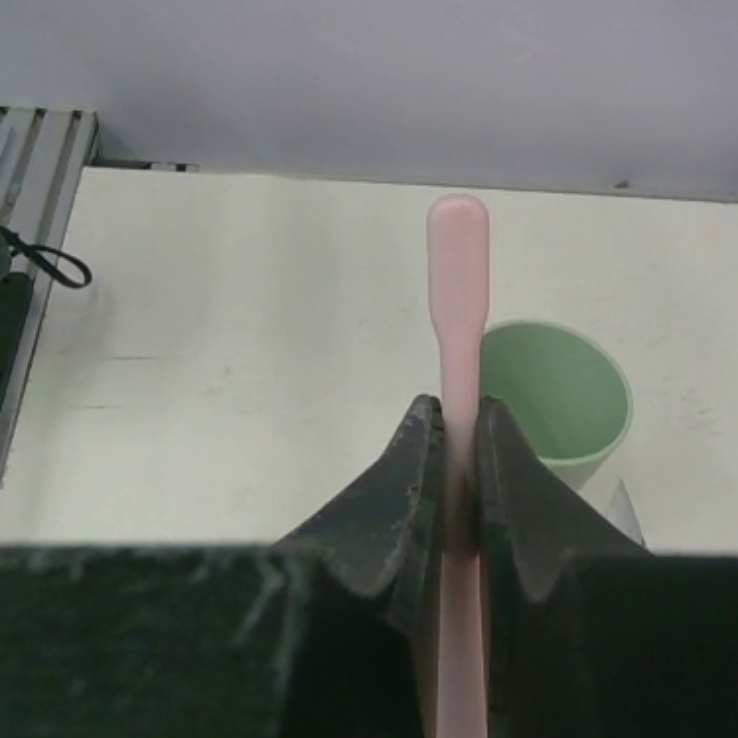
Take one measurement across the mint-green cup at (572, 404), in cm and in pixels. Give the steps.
Real size: about 8.3 cm
Edges: (501, 324), (612, 449)
Size in the image = sqrt((612 - 501)^2 + (449 - 324)^2) = 167 px
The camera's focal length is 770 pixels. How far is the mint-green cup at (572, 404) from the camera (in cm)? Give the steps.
Distance from the camera = focal length * real size / size in the image = 770 * 8.3 / 167 = 38.3 cm
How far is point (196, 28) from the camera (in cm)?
64.8
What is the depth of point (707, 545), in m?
0.51
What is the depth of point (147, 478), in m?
0.46
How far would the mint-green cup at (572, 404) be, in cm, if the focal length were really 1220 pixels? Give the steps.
Distance from the camera = focal length * real size / size in the image = 1220 * 8.3 / 167 = 60.6 cm
